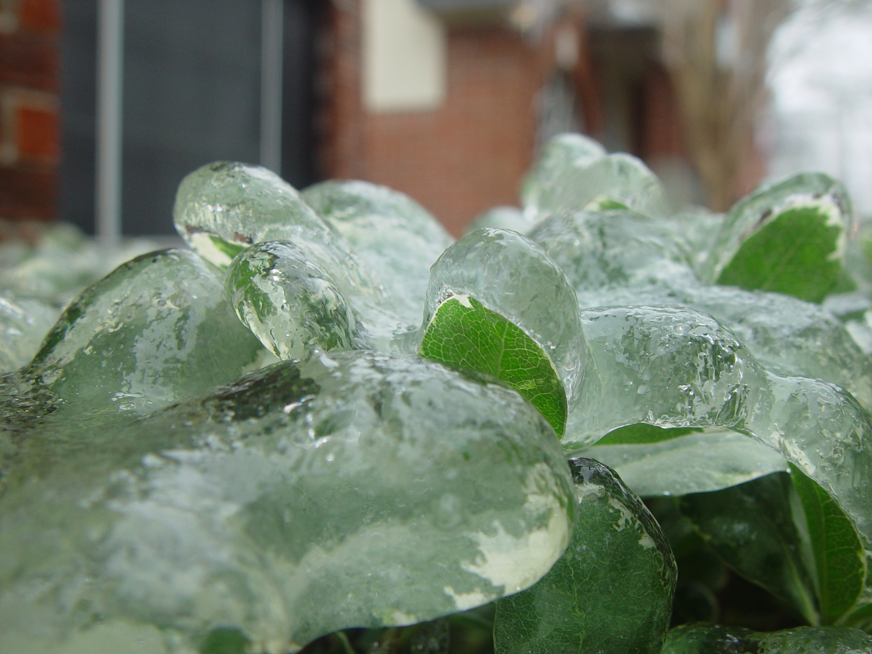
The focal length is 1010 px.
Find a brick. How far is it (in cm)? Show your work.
Location: (36, 135)
Endpoints: (30, 107), (43, 163)
Size in pixels = √((43 − 30)² + (163 − 107)²) = 57 px
Physical size ≈ 5.8 cm
Distance = focal length × physical size / size in pixels = 1010 × 5.8 / 57 = 102.8 cm
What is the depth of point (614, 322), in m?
0.20
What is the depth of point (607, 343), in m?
0.19
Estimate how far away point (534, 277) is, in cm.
18.2
